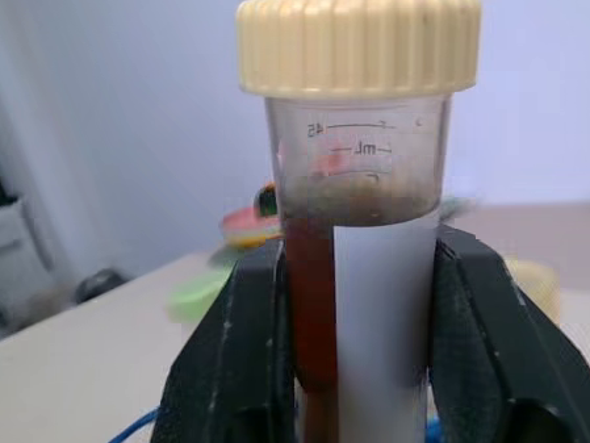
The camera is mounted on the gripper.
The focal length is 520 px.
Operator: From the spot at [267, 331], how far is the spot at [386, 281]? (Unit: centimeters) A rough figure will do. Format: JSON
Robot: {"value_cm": 2}
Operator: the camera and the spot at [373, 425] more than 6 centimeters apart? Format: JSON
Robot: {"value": true}
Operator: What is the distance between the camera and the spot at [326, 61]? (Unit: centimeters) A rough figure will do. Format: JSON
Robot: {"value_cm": 6}
